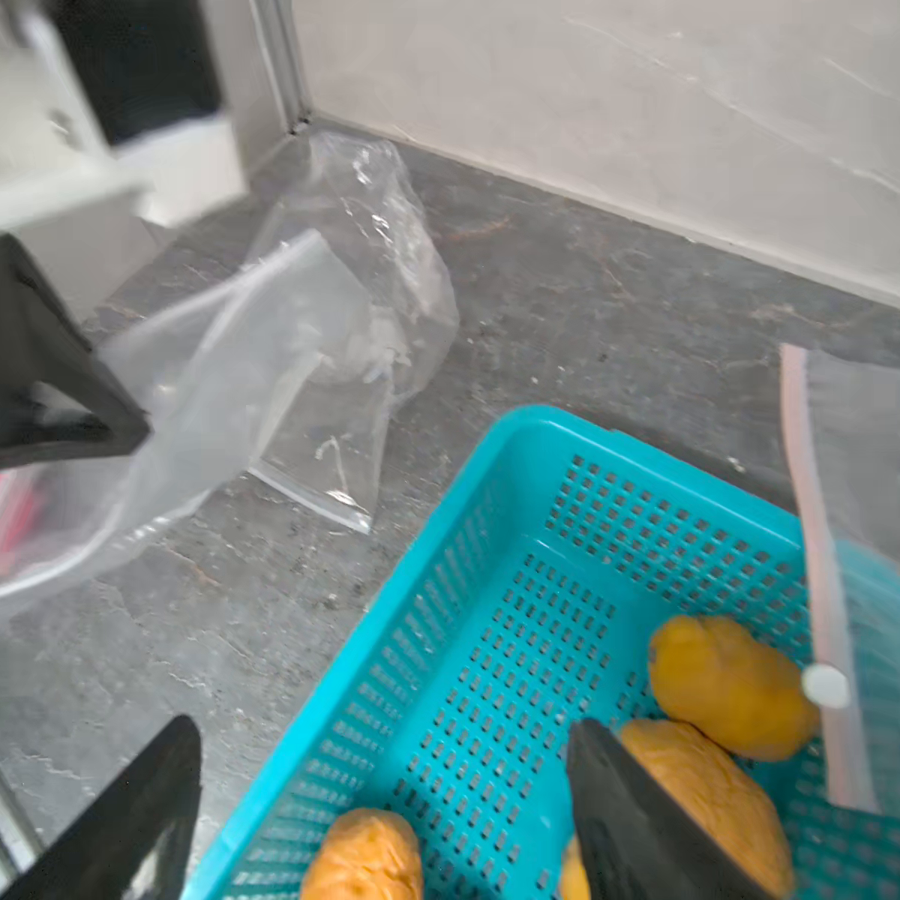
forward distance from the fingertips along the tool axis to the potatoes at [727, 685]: 5.0 inches
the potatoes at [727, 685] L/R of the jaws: Right
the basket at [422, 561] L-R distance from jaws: Right 0.6 inches
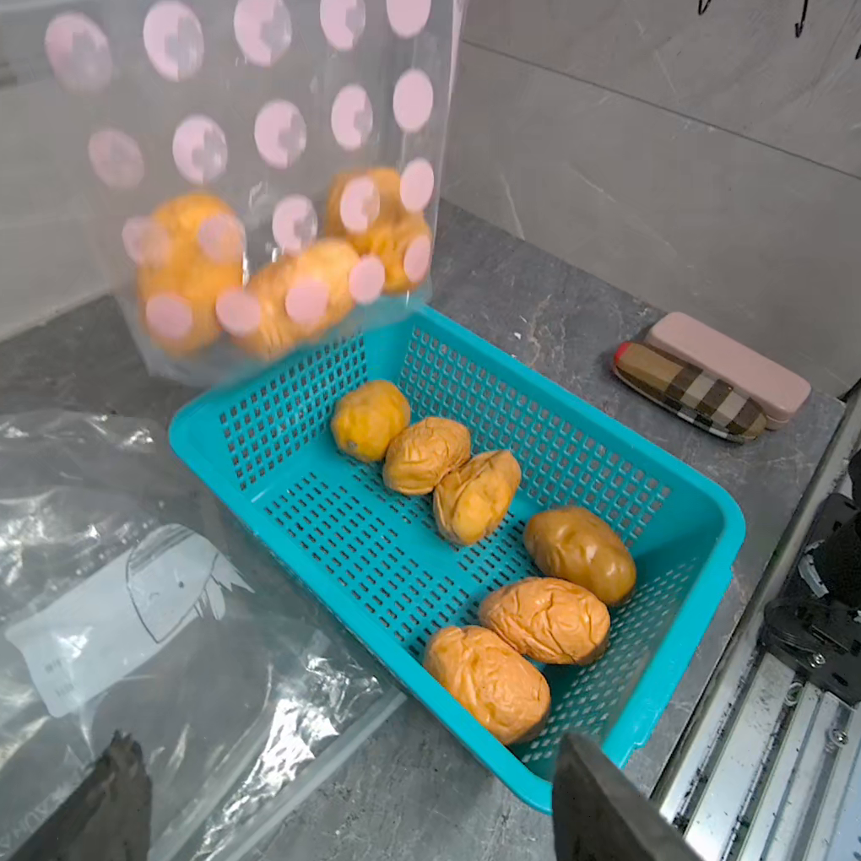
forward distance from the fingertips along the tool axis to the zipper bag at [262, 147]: 10.7 inches
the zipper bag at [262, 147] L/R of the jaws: Left
